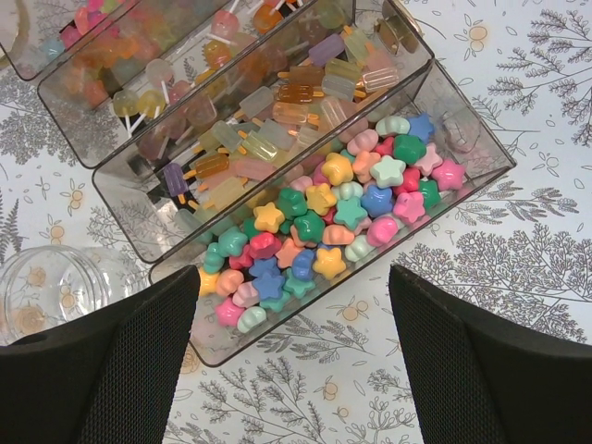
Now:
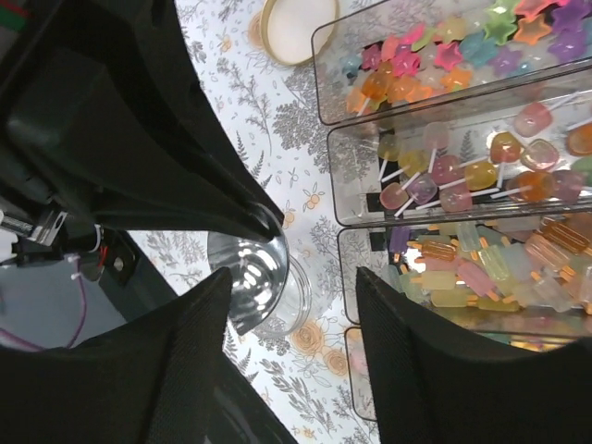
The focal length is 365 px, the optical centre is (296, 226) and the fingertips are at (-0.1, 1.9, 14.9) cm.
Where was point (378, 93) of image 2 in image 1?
[90, 60]
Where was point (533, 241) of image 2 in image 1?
[277, 110]
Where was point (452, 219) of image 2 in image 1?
[207, 129]
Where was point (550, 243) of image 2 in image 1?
[289, 103]
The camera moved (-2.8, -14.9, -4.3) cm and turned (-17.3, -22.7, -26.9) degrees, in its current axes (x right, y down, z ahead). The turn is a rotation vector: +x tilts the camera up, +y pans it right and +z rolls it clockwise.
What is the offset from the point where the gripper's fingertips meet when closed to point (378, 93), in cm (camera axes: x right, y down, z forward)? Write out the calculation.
In image 1: (90, 60)
Lens distortion: small
With the camera's turn undone = (90, 60) rotated by (17.3, 22.7, 26.9) degrees = (355, -127)
Shift in y = -127 − 93 = -220 px
Pixels from centre = -127 − 226 = -353 px
Depth = (focal length × move down − pixels from centre × move ahead) ÷ shift = (365 × (-14.9) − (-353) × (-4.3)) ÷ (-220) = (-5438.5 − 1517.9) ÷ (-220) = -6956.4 ÷ (-220) = 31.6 cm
Right of the camera = (x − centre x) × depth ÷ focal length = (378 − 296) × 31.6 ÷ 365 = 7.1 cm
Down from the camera = (y − centre y) × depth ÷ focal length = (93 − 226) × 31.6 ÷ 365 = -11.5 cm
Offset = (right, down, depth) − fingertips = (7.1, -11.5, 31.6) − (-0.1, 1.9, 14.9) = (7.2, -13.4, 16.7) cm
Between the fingers? no
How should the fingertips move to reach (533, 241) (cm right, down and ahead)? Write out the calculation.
In image 1: (277, 110)
Lens distortion: small
With the camera's turn undone = (277, 110) rotated by (17.3, 22.7, 26.9) degrees = (535, -1)
Shift in y = -1 − 241 = -242 px
Pixels from centre = -1 − 226 = -227 px
Depth = (focal length × move down − pixels from centre × move ahead) ÷ shift = (365 × (-14.9) − (-227) × (-4.3)) ÷ (-242) = (-5438.5 − 976.1) ÷ (-242) = -6414.6 ÷ (-242) = 26.5 cm
Right of the camera ≈ 17.4 cm
Down from the camera ≈ 1.2 cm
Offset = (right, down, depth) − fingertips = (17.4, 1.2, 26.5) − (-0.1, 1.9, 14.9) = (17.5, -0.7, 11.6) cm
Between the fingers? no
